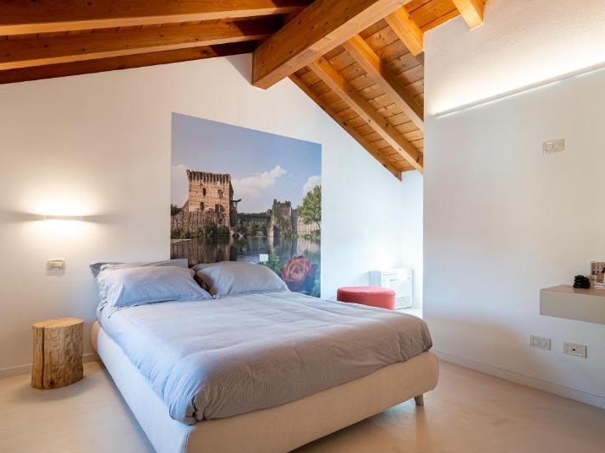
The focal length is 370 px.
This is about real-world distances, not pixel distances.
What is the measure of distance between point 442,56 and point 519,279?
2109mm

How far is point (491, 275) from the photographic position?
3248 millimetres

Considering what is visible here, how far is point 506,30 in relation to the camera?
126 inches

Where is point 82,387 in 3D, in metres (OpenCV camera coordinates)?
(-1.63, 1.19, 2.54)

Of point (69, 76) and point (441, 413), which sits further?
point (69, 76)

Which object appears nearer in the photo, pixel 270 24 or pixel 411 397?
pixel 411 397

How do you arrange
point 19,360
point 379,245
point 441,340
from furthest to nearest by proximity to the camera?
point 379,245, point 441,340, point 19,360

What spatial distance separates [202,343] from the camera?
1.79 m

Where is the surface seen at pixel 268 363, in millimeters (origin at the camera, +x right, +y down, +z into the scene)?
(-166, 639, 1685)

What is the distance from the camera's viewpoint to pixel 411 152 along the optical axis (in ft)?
17.5

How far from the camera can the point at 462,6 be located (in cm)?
325

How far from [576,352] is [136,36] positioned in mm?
4064

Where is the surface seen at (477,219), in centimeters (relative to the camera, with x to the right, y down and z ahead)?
(148, -6, 335)

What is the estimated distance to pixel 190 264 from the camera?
143 inches

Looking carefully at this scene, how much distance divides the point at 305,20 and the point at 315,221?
2.33 m

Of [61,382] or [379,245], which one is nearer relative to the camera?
[61,382]

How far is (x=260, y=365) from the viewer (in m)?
1.66

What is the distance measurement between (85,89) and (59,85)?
196 millimetres

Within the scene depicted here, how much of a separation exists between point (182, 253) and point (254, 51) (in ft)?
7.93

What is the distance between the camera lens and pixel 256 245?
4173mm

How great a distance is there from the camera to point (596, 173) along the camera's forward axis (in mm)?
2740

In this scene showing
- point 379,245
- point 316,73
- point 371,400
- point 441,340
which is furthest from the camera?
point 379,245

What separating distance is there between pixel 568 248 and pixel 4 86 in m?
4.43
